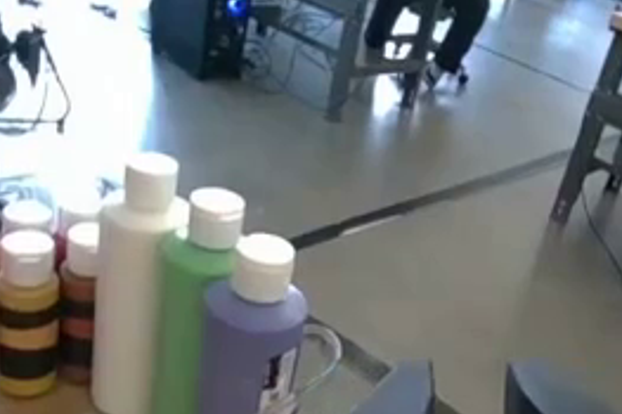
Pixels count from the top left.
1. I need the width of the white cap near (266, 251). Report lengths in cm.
2.7 centimetres
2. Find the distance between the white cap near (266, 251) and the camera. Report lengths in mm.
355 millimetres
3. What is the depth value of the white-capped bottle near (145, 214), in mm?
407 millimetres
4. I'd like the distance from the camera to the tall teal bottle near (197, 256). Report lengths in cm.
38.5 centimetres
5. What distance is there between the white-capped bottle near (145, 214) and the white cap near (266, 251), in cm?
9.3 centimetres
